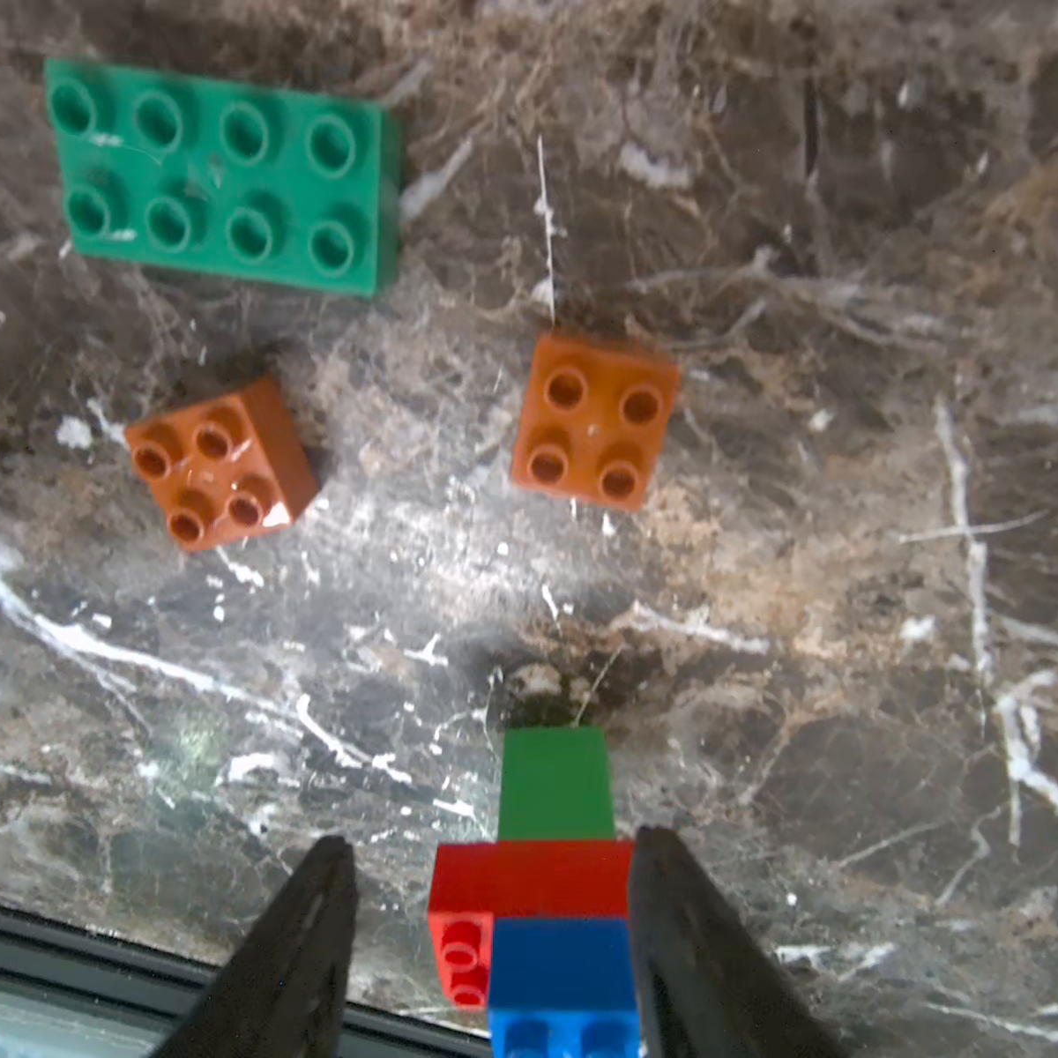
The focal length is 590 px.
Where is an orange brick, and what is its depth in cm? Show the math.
Location: (219, 457)
Edge pixels: (154, 496), (300, 443)
Span in pixels = √((300 - 154)² + (496 - 443)²) = 155 px
Real span ≈ 3.6 cm
Depth = focal length · real span / span in pixels = 590 · 3.6 / 155 = 13.7 cm
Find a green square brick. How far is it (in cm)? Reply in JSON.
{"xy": [225, 178], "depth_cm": 11.6}
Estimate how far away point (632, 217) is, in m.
0.131
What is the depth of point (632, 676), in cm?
18.2
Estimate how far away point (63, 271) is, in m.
0.144
